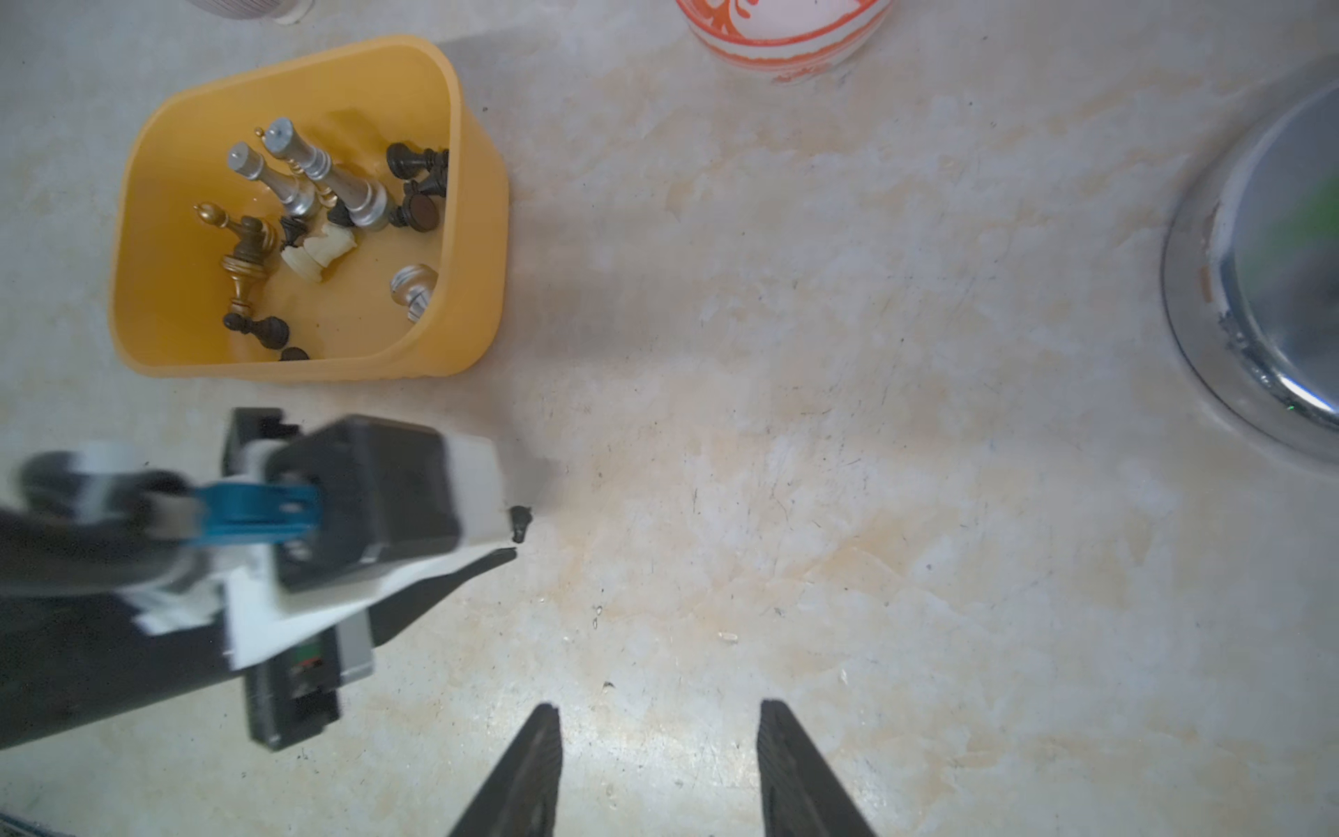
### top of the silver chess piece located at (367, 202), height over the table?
approx. 6.9 centimeters

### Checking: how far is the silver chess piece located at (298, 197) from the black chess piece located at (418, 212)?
approx. 10.4 centimeters

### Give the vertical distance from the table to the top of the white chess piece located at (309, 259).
approx. 2.5 centimeters

